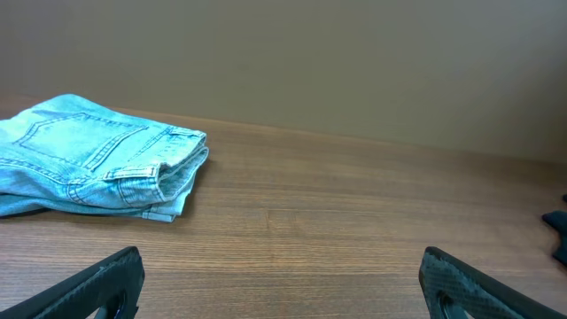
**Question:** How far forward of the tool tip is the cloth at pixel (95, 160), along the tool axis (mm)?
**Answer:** That'd be 236 mm.

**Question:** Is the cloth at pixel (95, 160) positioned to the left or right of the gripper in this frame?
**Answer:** For the cloth at pixel (95, 160), it's left.

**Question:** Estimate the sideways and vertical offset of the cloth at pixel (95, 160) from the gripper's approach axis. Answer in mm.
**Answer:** Move 226 mm to the left and 79 mm down.

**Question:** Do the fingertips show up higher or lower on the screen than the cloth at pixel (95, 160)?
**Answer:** The fingertips are lower in the 2D image.

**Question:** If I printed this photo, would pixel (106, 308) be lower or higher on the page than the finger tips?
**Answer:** Pixel (106, 308) is lower in the photo.

